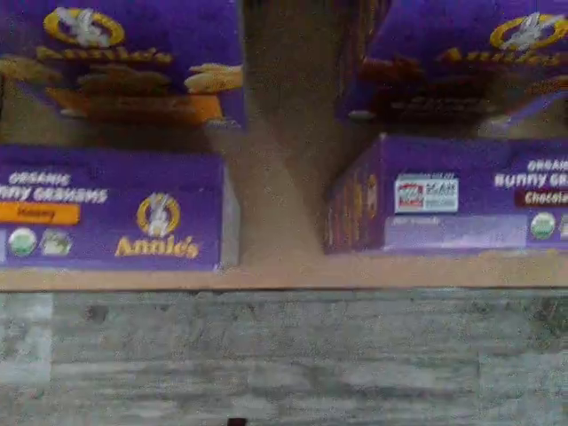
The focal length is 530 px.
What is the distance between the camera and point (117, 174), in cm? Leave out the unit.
20.8
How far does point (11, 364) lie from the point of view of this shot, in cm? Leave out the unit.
46.0
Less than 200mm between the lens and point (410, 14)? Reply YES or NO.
NO.
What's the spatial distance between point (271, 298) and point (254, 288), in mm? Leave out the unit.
67
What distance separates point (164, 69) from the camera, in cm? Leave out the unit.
29.2
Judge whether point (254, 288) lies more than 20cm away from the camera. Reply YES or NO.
YES.
